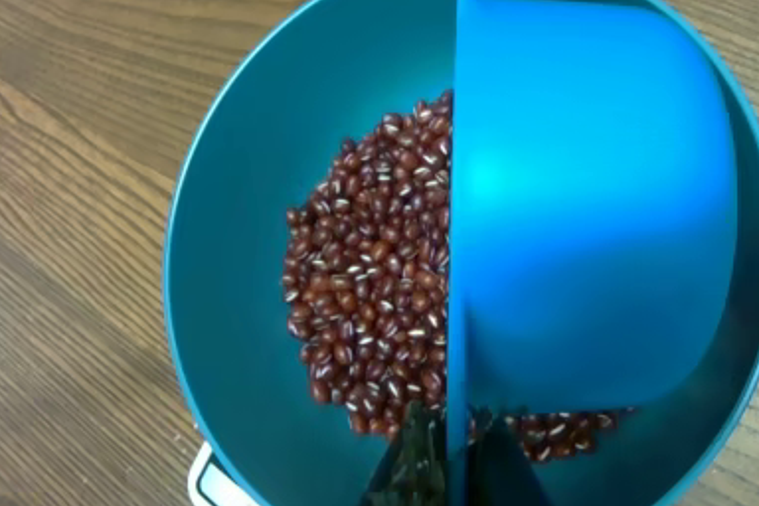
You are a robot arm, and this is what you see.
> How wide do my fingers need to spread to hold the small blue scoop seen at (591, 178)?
roughly 4.5 cm
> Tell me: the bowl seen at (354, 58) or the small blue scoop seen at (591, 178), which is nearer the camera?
the small blue scoop
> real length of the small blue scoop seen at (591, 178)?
roughly 7.2 cm
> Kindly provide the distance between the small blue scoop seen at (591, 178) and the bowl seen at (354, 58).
roughly 13.9 cm
